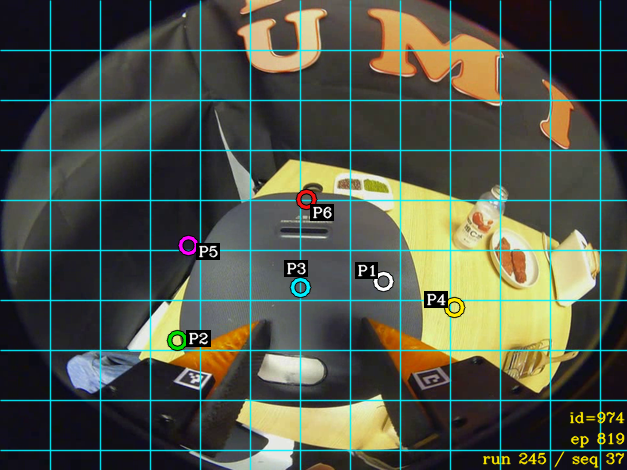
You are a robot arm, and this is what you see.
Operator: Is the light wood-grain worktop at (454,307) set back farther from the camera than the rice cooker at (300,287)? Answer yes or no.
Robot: yes
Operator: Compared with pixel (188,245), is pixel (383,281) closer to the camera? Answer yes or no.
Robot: yes
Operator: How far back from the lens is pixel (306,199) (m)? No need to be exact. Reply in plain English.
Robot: From the viewpoint of this photo, pixel (306,199) is 0.25 meters away.
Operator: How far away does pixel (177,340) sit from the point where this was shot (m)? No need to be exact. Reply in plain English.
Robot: The distance from the camera to pixel (177,340) is 0.29 meters.
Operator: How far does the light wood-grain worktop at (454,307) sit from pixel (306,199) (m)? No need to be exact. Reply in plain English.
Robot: A straight line from pixel (306,199) to the light wood-grain worktop at (454,307) would be 0.36 meters long.
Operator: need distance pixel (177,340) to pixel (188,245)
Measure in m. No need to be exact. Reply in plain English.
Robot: The vector from pixel (177,340) to pixel (188,245) has a length of 0.73 meters.
